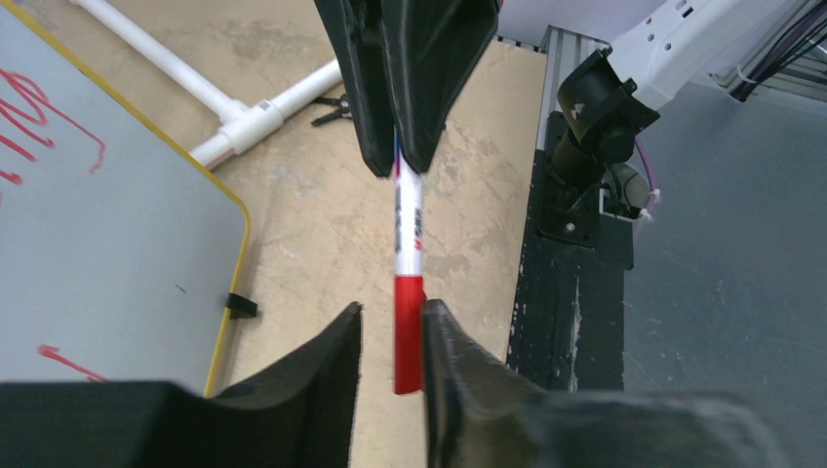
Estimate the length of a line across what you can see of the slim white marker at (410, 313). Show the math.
Physical size: about 7.8 cm
Opposite edges: (410, 168), (410, 393)
Size in the image = 393 - 168 = 225 px
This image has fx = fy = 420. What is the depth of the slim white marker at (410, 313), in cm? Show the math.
Depth = focal length * physical size / size in the image = 420 * 7.8 / 225 = 14.6 cm
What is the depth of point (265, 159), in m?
0.471
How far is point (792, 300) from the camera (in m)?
0.461
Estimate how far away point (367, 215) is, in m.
0.453
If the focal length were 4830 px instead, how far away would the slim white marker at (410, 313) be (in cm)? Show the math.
Depth = focal length * physical size / size in the image = 4830 * 7.8 / 225 = 167.4 cm
